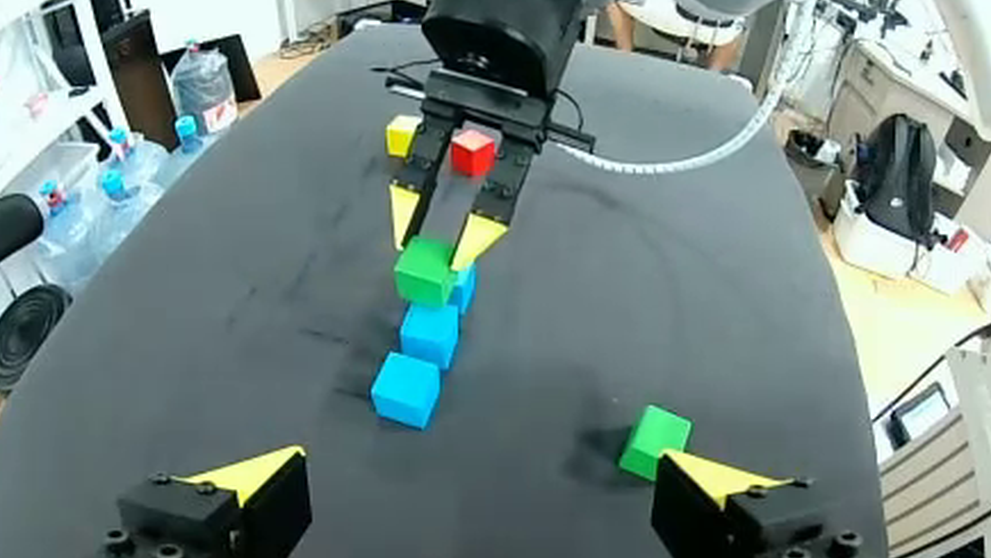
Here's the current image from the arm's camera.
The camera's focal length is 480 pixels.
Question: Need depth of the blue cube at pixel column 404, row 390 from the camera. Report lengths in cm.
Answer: Roughly 25.9 centimetres.

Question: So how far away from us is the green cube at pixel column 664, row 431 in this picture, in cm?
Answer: Roughly 24.5 centimetres.

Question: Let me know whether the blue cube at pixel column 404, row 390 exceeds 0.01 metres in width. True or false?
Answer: True.

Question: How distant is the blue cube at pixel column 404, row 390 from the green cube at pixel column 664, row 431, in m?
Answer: Roughly 0.147 metres.

